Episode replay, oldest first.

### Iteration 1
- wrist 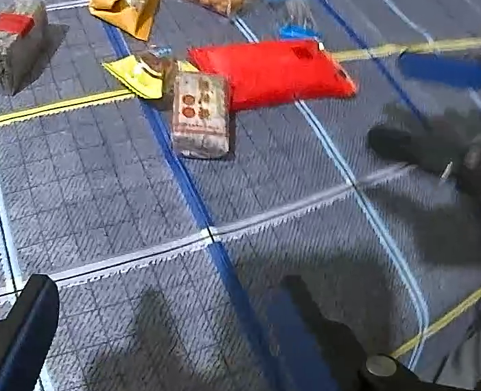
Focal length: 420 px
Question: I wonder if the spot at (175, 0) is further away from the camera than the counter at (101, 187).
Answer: Yes

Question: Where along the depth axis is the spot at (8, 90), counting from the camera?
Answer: 23.1 centimeters


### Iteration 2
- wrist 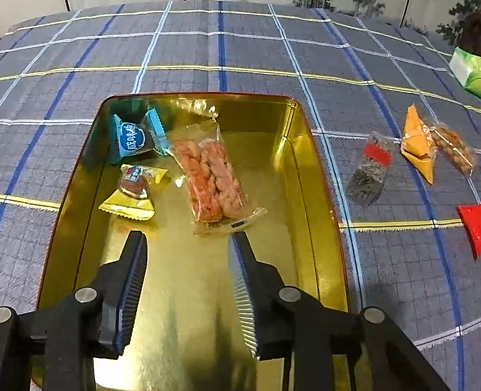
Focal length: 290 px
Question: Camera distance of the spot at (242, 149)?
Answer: 26.8 centimeters

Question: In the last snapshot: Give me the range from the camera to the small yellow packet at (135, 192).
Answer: 20.3 centimeters

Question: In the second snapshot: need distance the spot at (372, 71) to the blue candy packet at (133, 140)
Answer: 36.5 centimeters


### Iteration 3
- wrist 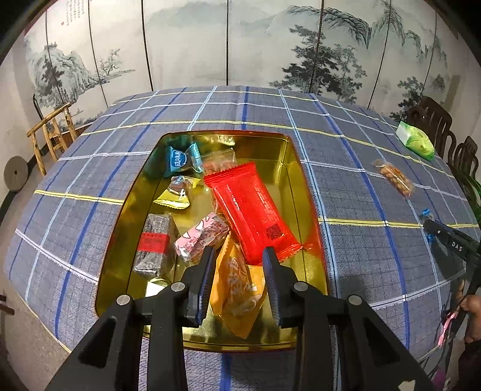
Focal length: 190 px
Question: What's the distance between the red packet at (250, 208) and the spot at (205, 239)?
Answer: 5.5 centimeters

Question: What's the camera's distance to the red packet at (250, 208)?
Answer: 18.2 centimeters

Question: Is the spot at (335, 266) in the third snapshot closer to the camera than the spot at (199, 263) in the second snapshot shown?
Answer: Yes

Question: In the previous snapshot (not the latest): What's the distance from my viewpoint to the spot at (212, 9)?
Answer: 46.6 centimeters

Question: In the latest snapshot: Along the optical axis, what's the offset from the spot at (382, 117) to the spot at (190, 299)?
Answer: -41.7 centimeters

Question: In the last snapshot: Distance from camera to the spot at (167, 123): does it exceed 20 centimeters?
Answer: Yes

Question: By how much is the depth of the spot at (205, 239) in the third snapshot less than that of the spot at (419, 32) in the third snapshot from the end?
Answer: 24.5 centimeters

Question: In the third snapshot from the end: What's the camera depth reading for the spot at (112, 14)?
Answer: 27.9 centimeters

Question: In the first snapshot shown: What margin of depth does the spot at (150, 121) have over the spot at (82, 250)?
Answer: 5.1 centimeters

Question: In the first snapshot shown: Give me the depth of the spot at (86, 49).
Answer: 26.9 centimeters

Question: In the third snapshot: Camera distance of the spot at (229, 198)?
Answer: 18.3 centimeters

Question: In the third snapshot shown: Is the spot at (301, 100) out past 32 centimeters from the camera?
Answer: Yes

